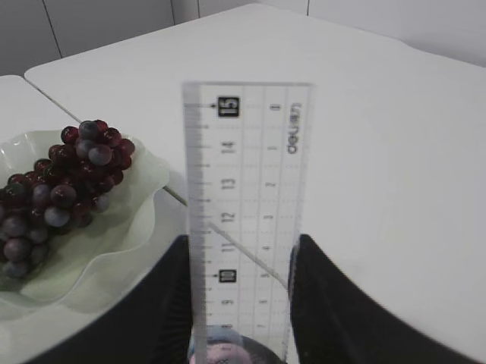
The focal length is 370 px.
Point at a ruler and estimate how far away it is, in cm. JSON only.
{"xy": [248, 129], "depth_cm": 8.9}
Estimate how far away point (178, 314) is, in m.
0.090
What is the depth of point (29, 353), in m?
0.271
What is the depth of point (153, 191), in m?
0.336
